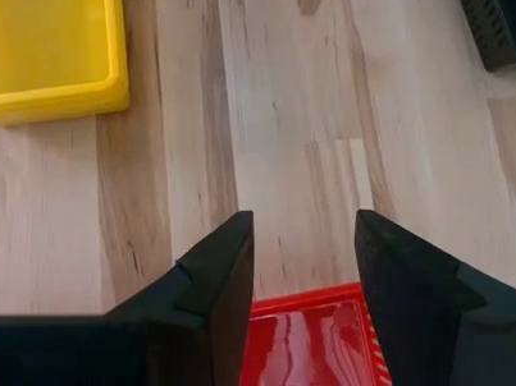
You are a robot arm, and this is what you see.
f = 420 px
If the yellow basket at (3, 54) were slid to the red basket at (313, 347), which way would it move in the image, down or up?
Down
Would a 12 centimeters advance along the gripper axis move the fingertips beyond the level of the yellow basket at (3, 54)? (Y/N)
N
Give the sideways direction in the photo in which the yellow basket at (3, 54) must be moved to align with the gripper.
Right
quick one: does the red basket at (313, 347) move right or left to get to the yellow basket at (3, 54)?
Left
